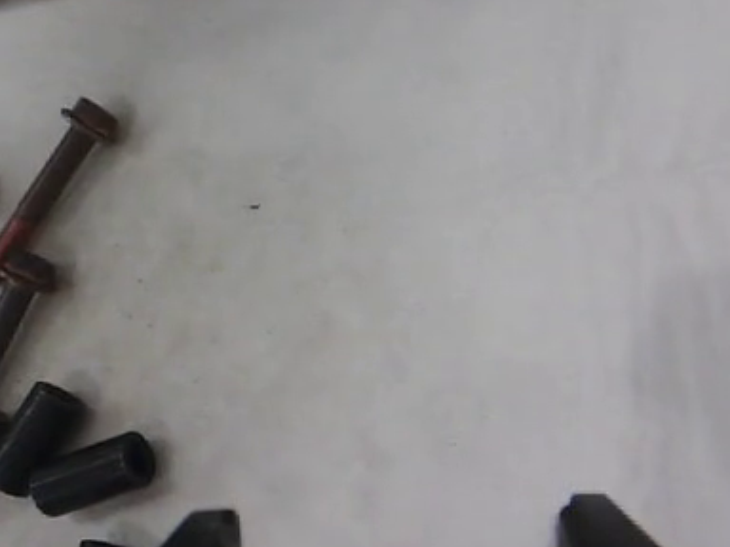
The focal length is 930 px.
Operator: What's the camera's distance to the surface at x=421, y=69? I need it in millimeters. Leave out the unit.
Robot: 301
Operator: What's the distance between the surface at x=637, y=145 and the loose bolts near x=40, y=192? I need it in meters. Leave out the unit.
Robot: 0.203
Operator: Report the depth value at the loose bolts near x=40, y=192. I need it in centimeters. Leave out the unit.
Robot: 33.2
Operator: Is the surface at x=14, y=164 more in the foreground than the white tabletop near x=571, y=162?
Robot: no
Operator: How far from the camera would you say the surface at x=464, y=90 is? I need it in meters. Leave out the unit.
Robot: 0.294
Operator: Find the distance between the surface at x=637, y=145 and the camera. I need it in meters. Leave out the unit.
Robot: 0.270
